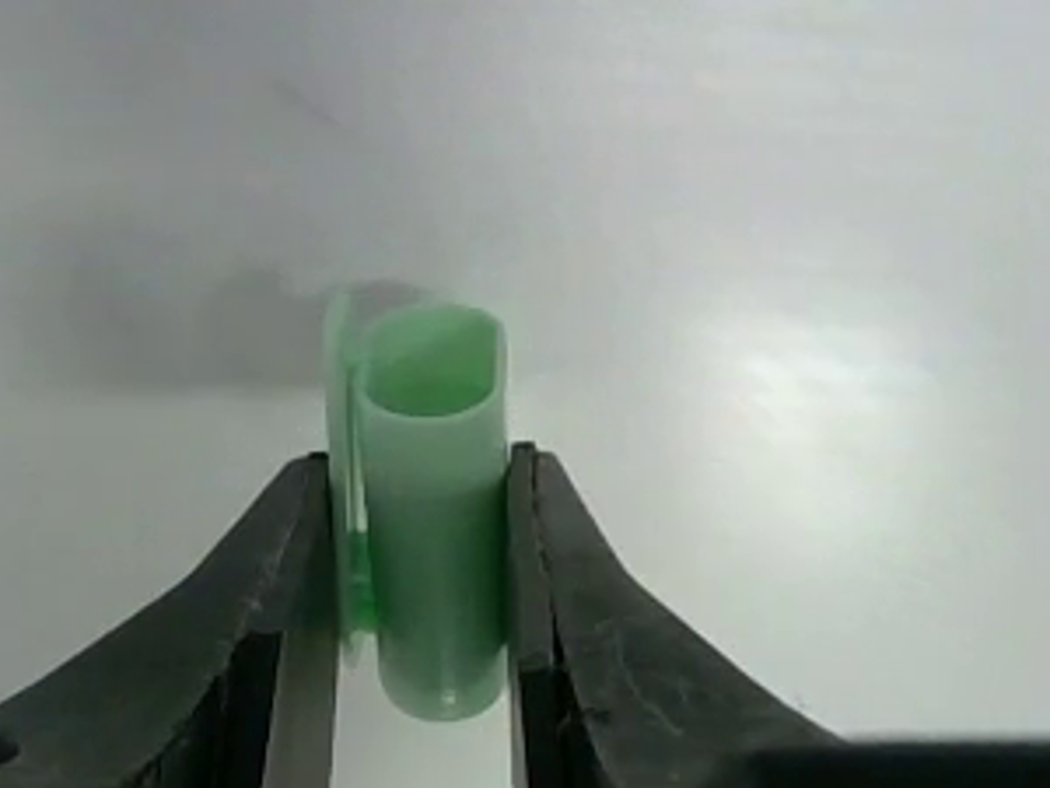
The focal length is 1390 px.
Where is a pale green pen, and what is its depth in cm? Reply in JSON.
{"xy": [418, 372], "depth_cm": 14.2}
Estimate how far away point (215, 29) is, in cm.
15.2
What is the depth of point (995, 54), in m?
0.158
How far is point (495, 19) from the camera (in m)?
0.154
